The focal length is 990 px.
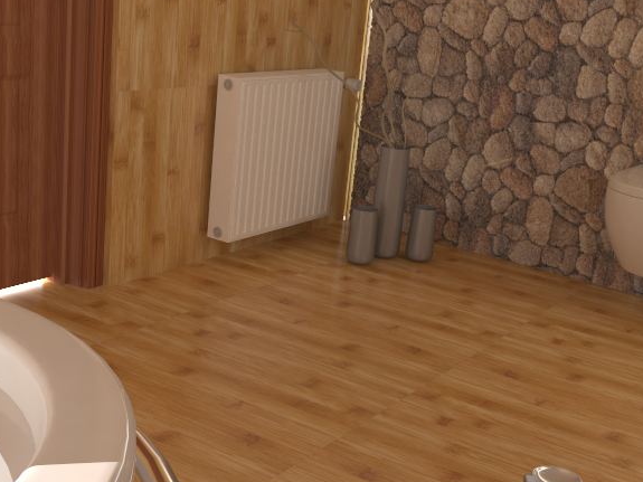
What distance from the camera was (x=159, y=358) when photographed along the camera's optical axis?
110 inches

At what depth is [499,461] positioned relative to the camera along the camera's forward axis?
7.91 ft

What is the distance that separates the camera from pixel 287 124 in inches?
149

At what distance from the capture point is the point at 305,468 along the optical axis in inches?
89.8

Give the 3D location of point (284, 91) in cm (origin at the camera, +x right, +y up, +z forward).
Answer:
(-14, 56, 372)

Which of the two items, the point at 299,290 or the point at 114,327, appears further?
the point at 299,290

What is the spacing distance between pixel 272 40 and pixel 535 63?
104 cm

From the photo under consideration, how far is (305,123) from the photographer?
3.88 metres

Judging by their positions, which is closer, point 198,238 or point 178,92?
point 178,92

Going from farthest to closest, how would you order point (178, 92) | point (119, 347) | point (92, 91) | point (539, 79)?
point (539, 79)
point (178, 92)
point (92, 91)
point (119, 347)

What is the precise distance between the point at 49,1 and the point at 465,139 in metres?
1.83

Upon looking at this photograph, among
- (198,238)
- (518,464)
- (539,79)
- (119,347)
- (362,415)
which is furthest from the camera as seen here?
(539,79)

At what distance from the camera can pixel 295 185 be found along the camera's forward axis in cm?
393

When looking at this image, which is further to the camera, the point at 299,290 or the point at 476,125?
the point at 476,125

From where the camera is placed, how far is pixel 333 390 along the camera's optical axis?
271 centimetres

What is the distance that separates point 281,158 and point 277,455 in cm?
169

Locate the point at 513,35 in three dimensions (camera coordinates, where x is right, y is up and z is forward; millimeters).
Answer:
(761, 813, 3959)

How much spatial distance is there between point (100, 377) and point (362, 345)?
210 cm

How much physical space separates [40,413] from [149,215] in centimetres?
251

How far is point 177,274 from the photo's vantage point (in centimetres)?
354

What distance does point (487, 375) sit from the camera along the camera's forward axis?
9.63 feet

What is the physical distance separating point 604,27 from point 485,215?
88cm

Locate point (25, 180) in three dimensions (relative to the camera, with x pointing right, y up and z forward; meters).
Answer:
(-0.94, 0.19, 3.14)
